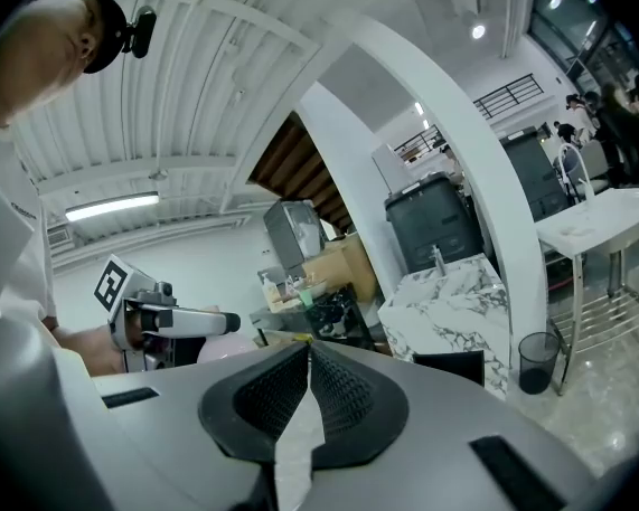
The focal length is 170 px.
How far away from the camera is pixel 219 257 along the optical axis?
10.267 feet

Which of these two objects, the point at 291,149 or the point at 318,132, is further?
the point at 291,149

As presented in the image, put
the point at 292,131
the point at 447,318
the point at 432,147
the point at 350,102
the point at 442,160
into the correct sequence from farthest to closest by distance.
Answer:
the point at 432,147
the point at 442,160
the point at 350,102
the point at 292,131
the point at 447,318

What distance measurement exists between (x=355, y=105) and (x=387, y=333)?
16.415 feet

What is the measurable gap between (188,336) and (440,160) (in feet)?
19.46

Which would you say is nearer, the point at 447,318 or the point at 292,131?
the point at 447,318

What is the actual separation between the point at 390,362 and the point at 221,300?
3.49 metres

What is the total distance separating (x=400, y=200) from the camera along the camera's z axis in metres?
1.19

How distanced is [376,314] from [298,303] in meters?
0.87

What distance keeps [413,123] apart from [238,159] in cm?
586.6

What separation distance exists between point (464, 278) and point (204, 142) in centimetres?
270.8

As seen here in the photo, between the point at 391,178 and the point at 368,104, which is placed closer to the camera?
the point at 391,178

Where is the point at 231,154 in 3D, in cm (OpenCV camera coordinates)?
(-122.1, -141.1, 199.2)

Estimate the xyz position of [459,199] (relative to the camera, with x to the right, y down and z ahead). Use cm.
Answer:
(98.5, -39.4, 97.2)

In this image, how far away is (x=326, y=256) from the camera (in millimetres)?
1362

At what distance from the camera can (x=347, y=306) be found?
1196mm

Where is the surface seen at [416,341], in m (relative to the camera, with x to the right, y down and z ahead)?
(0.383, 0.336, 0.571)

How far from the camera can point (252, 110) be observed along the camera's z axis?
58.22 inches

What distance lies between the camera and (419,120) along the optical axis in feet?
14.07

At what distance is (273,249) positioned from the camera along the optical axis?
391.9 cm

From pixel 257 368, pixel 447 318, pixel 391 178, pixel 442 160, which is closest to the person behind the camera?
pixel 257 368

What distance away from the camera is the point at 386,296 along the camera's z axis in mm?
1356

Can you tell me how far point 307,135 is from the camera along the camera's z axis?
1945mm
